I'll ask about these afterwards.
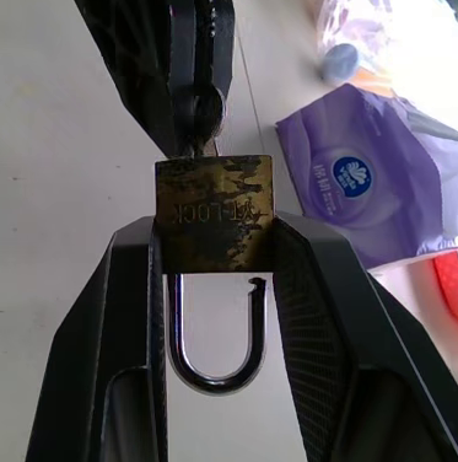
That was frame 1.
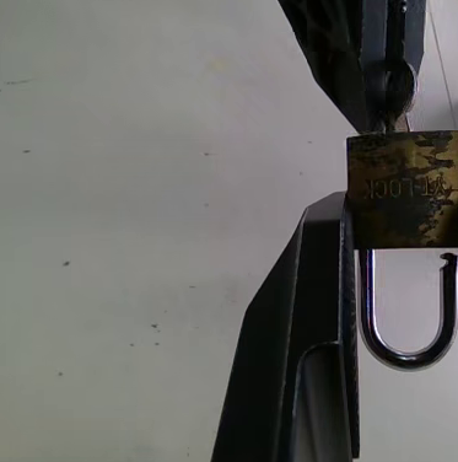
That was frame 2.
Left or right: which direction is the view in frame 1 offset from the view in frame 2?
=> Right.
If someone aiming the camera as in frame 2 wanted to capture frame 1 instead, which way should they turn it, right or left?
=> Right.
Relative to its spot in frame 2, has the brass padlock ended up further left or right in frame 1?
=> Left.
